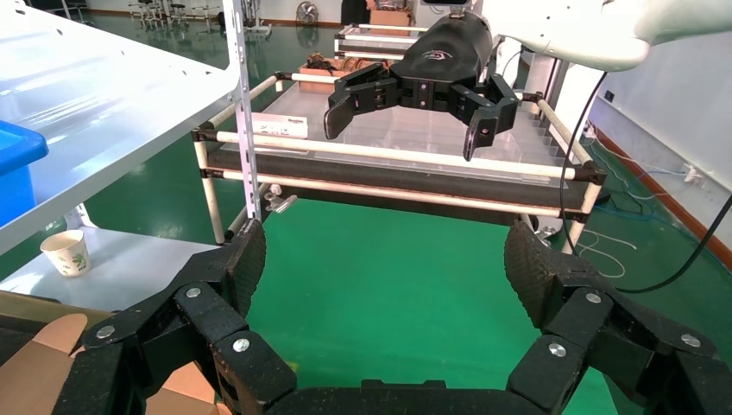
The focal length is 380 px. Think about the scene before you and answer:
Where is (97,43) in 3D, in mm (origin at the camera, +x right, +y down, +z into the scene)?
(-450, -281, 621)

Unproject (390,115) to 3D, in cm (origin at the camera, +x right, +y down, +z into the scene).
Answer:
(8.0, -32.6, 127.0)

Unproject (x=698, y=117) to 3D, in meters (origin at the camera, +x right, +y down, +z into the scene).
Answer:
(1.940, -0.554, 2.175)

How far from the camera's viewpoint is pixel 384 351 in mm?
541

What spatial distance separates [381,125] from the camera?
1.187 m

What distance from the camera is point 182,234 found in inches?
79.54

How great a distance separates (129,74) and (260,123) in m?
0.509

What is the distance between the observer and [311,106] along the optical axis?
1.283 meters

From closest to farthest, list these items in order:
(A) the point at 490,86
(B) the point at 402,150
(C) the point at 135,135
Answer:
(A) the point at 490,86 < (C) the point at 135,135 < (B) the point at 402,150

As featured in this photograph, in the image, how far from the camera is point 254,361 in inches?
3.25

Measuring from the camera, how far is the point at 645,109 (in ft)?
8.515

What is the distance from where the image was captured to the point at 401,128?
1.181 meters

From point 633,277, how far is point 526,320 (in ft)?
5.402

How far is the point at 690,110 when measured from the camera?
2.224m

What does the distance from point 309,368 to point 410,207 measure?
599mm

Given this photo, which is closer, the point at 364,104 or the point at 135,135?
the point at 364,104

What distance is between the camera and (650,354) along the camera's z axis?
9.5 cm

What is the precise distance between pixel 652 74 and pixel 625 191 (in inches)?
33.13

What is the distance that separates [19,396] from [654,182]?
3072 mm

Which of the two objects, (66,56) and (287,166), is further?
(287,166)

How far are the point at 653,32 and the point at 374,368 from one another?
55.9 cm

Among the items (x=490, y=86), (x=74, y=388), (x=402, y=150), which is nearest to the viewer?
(x=74, y=388)
